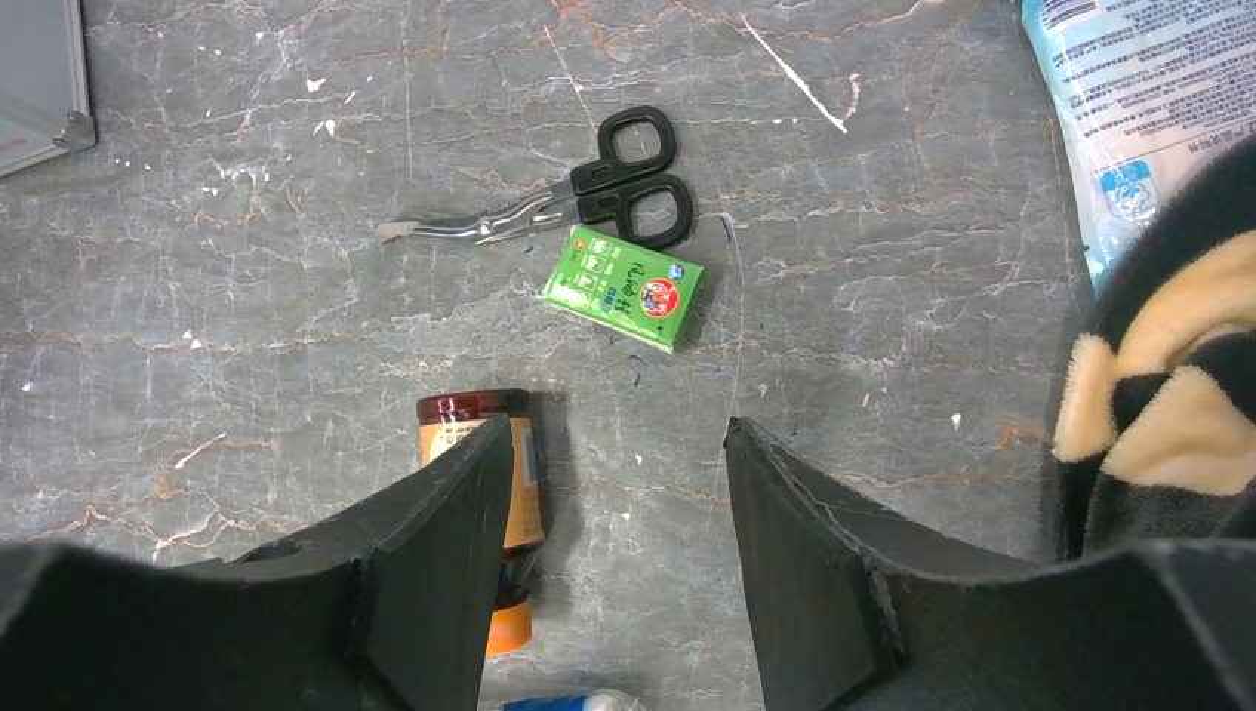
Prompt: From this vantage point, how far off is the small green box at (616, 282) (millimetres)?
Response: About 253mm

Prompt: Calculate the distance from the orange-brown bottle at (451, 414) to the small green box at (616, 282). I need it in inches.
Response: About 3.2in

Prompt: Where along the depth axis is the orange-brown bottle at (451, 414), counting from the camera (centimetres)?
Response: About 23.9cm

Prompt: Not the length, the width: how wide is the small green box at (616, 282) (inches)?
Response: About 1.3in

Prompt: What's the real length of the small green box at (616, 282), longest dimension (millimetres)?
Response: About 56mm

